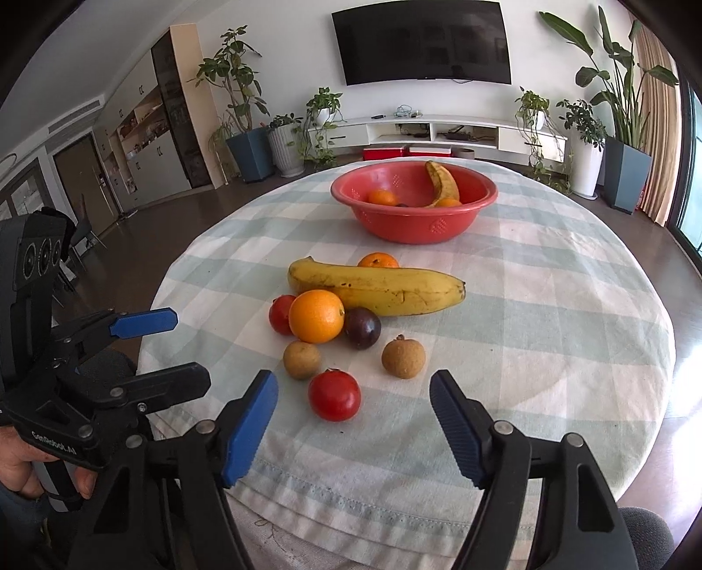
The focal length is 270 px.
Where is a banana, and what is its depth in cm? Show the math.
Position in the image: (393, 291)
Endpoints: (373, 311), (378, 267)
Apparent span = √((378 − 373)² + (311 − 267)²) = 44 px
Real span ≈ 3.2 cm
Distance from the camera = focal length × real span / apparent span = 270 × 3.2 / 44 = 19.6 cm
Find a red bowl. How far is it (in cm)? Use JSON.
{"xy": [415, 224], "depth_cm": 23.8}
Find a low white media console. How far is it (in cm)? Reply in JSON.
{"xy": [493, 139], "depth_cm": 153.8}
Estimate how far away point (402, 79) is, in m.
1.527
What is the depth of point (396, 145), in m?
1.884
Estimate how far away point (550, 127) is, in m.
1.195
